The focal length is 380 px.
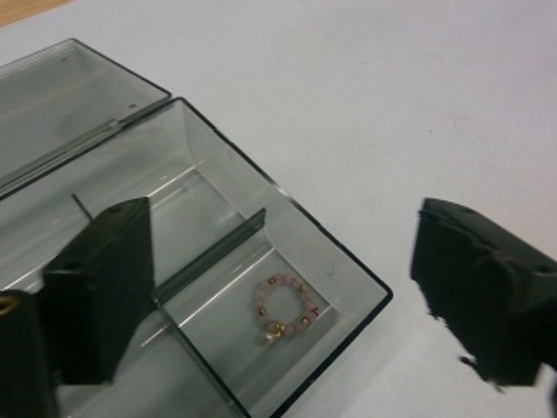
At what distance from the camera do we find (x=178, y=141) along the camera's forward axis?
0.191m

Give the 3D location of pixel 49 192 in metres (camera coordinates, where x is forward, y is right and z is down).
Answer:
(0.175, -0.111, -0.008)

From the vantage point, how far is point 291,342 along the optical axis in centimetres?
16.4

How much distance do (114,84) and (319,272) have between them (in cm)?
17.1

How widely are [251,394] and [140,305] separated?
0.281ft

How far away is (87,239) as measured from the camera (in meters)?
0.074

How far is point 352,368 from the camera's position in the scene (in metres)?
0.164

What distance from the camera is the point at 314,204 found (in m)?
0.203

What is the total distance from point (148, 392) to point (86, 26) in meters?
0.241

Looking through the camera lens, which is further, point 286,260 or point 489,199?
point 489,199

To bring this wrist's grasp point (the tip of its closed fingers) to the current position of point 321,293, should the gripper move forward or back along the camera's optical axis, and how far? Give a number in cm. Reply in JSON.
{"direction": "forward", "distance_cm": 6.1}

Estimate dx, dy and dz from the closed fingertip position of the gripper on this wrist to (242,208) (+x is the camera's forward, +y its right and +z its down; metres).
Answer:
(0.069, -0.018, -0.008)

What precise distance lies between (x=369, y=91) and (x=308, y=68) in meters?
0.043

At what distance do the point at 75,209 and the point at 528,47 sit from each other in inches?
13.10

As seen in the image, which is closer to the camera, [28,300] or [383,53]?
[28,300]

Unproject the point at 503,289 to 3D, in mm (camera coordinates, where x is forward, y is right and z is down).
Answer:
(72, 41, 15)

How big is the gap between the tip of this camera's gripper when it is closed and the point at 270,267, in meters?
0.067

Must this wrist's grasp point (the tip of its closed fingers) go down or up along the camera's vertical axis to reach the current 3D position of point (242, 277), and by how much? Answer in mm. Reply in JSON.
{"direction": "down", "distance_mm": 24}

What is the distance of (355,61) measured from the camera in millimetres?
266

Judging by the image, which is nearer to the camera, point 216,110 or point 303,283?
point 303,283

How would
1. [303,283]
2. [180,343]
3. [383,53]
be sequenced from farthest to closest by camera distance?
[383,53] → [303,283] → [180,343]

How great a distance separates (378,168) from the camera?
8.71 inches

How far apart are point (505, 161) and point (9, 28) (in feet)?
1.089

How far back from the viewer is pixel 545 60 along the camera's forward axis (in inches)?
11.45

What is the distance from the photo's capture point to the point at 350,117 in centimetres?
23.9

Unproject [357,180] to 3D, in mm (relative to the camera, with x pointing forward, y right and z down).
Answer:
(215, 44, -16)

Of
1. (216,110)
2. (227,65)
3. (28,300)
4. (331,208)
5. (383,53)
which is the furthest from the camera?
(383,53)
